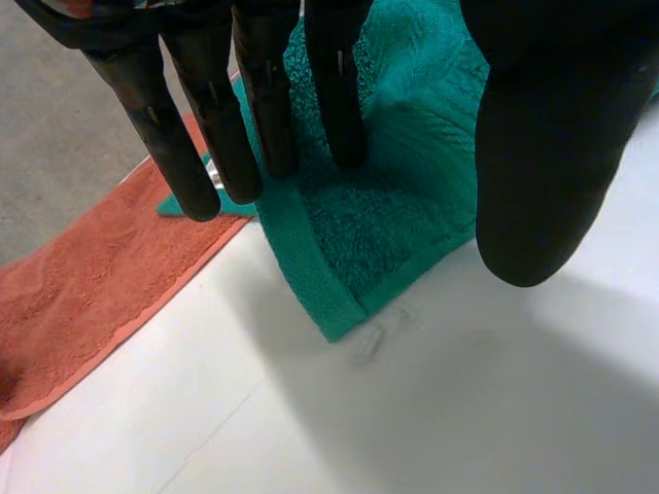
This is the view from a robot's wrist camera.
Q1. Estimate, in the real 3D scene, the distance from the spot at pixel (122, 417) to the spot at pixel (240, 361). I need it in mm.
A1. 71

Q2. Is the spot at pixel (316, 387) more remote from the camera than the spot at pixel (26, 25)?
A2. no

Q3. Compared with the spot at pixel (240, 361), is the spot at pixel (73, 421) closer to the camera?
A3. no

